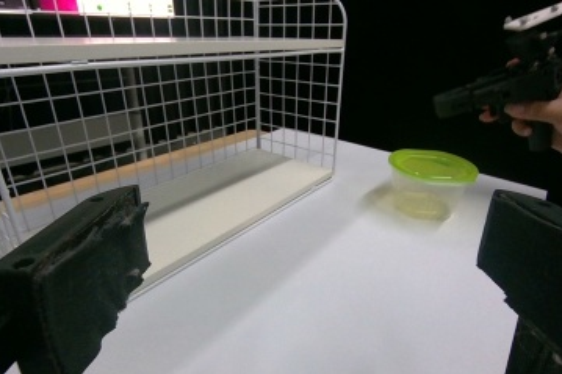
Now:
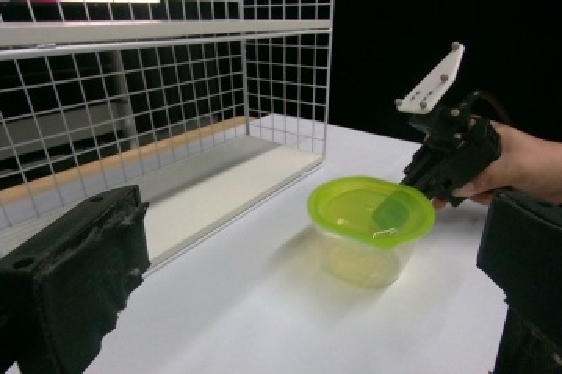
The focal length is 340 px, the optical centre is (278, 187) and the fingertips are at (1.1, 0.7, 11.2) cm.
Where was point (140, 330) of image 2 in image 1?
[150, 337]
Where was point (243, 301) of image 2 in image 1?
[254, 309]
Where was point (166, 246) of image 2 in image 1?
[177, 256]
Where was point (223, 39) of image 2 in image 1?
[238, 57]
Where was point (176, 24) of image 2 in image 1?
[194, 42]
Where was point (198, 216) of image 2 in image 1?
[209, 227]
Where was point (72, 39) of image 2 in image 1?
[98, 56]
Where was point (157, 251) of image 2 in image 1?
[168, 260]
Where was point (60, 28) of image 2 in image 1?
[87, 46]
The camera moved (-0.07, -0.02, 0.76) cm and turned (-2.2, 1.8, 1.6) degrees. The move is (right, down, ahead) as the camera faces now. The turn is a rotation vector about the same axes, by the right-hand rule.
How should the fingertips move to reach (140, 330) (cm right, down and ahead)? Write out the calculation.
In image 1: (150, 337)
Lens distortion: small
Corrected for the turn = (150, 337) rotated by (2.2, -1.8, -1.6) degrees = (144, 327)
Parallax in x = 144 - 140 = 4 px, too small to triangulate
Estimated depth: about 24.6 cm
Right of the camera: about -10.1 cm
Down from the camera: about 10.5 cm
Offset = (right, down, depth) - fingertips = (-10.1, 10.5, 24.6) - (1.1, 0.7, 11.2) = (-11.2, 9.8, 13.4) cm
If I closed now, would that point be between the fingertips? no
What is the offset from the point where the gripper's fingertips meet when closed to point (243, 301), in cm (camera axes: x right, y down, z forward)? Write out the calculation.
In image 1: (254, 309)
Lens distortion: small
Corrected for the turn = (254, 309) rotated by (2.2, -1.8, -1.6) degrees = (247, 296)
Parallax in y = 296 - 301 = -5 px, too small to triangulate
Estimated depth: about 27.3 cm
Right of the camera = (x - centre x) * depth / focal length = (243 - 278) * 27.3 / 340 = -2.8 cm
Down from the camera = (y - centre y) * depth / focal length = (301 - 187) * 27.3 / 340 = 9.2 cm
Offset = (right, down, depth) - fingertips = (-2.8, 9.2, 27.3) - (1.1, 0.7, 11.2) = (-3.9, 8.5, 16.1) cm
If I closed now, would that point be between the fingertips? no
